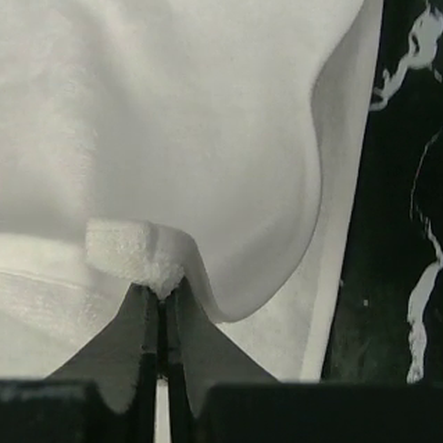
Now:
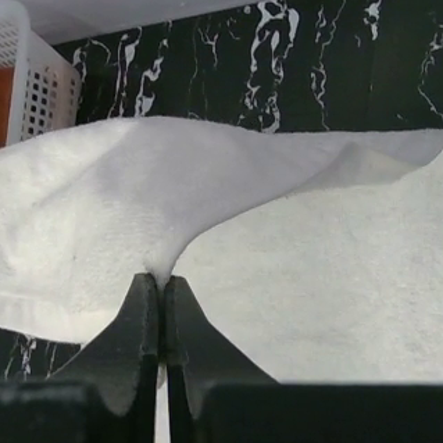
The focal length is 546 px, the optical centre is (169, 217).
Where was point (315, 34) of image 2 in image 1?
out of view
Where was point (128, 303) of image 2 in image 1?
on the gripper
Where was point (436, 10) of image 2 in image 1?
out of view
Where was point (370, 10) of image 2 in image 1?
out of view
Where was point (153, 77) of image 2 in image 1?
out of view
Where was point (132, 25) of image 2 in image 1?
out of view
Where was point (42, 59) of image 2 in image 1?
out of view
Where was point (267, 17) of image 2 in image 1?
out of view
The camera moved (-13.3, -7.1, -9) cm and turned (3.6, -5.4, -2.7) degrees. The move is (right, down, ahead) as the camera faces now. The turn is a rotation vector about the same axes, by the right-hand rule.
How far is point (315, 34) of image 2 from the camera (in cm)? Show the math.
Same point in image 1: out of view, so can't triangulate
Estimated depth ≈ 41.2 cm
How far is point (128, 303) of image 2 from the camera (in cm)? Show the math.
Same point in image 1: it moves with the camera, so can't triangulate
Estimated depth ≈ 11.9 cm
